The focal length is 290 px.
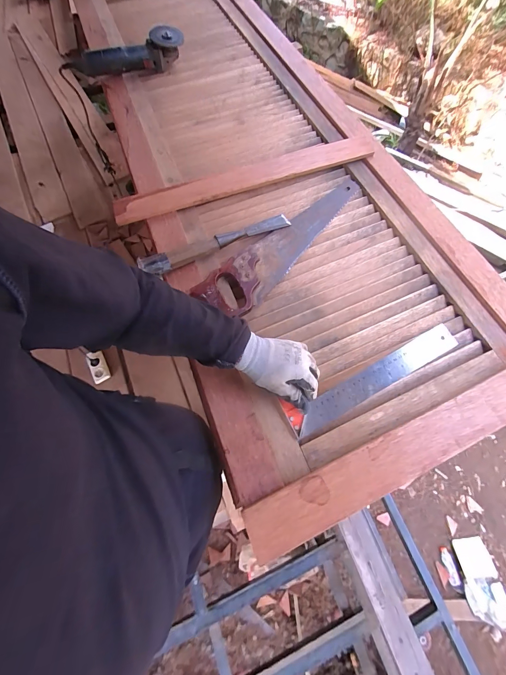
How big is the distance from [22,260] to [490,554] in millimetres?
2203

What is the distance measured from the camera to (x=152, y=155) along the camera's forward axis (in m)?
0.681

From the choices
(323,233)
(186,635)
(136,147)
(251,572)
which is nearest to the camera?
(323,233)

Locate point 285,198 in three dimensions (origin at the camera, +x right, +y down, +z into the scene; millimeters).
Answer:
(79, -332, 633)

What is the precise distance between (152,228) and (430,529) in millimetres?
1960

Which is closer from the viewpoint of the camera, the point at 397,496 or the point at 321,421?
the point at 321,421

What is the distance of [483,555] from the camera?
5.136 feet

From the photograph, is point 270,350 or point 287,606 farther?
point 287,606

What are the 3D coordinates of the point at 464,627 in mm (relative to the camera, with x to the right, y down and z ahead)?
(970, 1272, 1501)

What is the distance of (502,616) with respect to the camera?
145.5 cm

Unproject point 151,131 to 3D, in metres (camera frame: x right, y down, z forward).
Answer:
(-0.279, -0.577, 0.745)

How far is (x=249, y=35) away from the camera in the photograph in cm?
82.5

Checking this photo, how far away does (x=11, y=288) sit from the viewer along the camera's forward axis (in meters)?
0.180

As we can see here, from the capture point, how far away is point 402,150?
2.143 meters

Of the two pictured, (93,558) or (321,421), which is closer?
(93,558)

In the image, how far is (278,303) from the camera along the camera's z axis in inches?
22.32

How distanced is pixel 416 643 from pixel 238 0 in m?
2.258

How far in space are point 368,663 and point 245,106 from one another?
2.256 metres

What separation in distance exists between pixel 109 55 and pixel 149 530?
111.6 centimetres

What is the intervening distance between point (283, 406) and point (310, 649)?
1322 mm

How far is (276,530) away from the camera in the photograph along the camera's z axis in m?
0.437

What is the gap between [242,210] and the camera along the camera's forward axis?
635mm

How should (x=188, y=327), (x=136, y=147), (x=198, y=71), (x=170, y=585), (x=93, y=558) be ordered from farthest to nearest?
(x=198, y=71) > (x=136, y=147) > (x=188, y=327) > (x=170, y=585) > (x=93, y=558)
